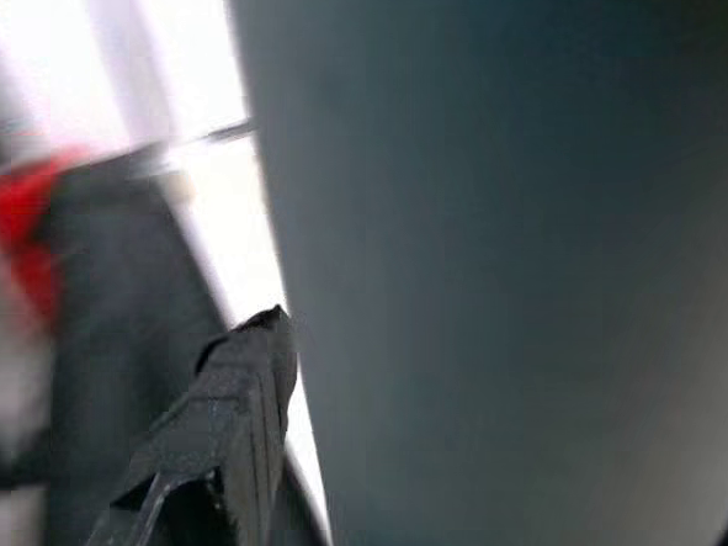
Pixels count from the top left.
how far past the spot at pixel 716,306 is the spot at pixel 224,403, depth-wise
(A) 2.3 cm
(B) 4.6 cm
A
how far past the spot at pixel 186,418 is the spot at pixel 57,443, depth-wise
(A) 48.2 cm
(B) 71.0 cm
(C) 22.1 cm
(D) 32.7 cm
C
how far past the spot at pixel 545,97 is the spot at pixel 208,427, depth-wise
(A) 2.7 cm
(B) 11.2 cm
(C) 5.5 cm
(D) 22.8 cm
A
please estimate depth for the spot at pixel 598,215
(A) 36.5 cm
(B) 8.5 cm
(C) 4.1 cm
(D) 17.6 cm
C
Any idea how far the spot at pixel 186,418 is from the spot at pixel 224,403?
0.5 cm.
